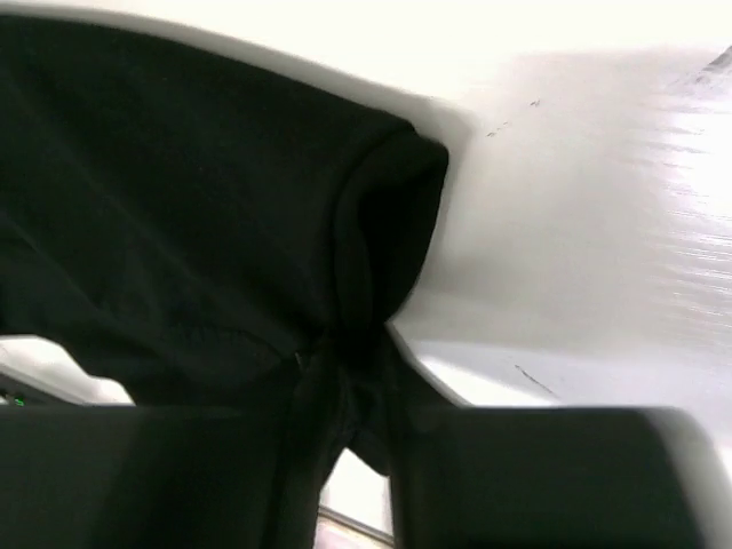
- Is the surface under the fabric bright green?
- No, it's white.
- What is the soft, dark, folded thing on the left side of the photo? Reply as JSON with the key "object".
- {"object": "black cloth"}
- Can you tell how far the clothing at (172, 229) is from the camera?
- 14.8 cm
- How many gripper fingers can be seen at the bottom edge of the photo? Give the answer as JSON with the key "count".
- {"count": 2}
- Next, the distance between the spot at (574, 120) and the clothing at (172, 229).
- 12.4 cm
